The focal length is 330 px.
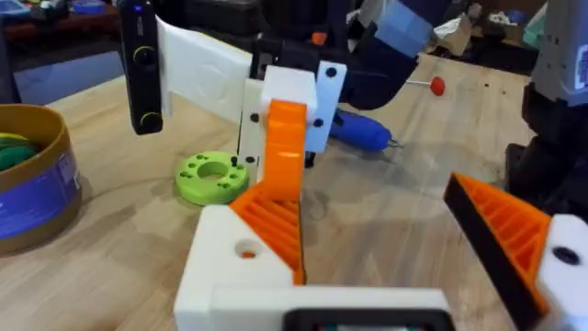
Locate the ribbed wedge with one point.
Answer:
(275, 221)

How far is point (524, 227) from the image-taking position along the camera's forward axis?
0.415 ft

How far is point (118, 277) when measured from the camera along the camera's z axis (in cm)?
31.6

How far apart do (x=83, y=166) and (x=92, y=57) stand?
3.831 ft

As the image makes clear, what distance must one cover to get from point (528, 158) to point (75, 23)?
4.923 ft

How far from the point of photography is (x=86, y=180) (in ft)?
1.370

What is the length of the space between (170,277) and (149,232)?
0.217ft

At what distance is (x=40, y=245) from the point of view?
337mm

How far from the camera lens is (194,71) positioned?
0.271 metres

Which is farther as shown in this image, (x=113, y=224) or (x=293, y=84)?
(x=113, y=224)

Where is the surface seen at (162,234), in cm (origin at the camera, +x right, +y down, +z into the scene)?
(-13.9, 7.1, 35.9)

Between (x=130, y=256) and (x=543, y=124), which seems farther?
(x=543, y=124)

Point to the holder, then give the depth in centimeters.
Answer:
[204,188], 39.2 centimeters

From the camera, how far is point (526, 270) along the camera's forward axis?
114 mm

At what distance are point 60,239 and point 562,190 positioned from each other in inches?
22.53

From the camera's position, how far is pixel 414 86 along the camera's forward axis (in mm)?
722

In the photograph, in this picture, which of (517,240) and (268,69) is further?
(268,69)

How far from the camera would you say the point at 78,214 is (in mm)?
373

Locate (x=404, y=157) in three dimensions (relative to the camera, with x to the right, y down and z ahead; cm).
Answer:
(17.2, -1.7, 50.6)
